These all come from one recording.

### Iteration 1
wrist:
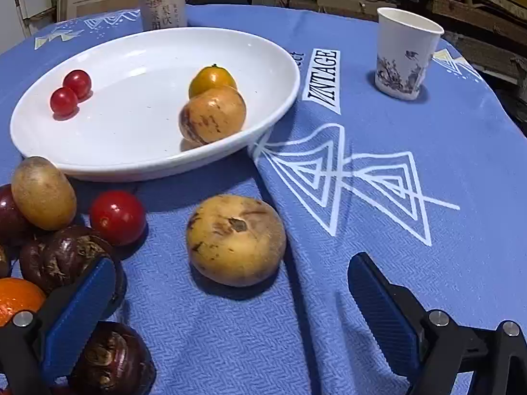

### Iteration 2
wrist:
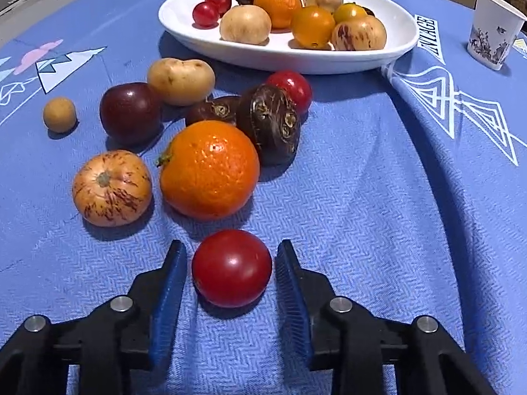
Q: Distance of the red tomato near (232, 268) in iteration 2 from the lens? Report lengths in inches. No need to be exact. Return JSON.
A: {"value_in": 4}
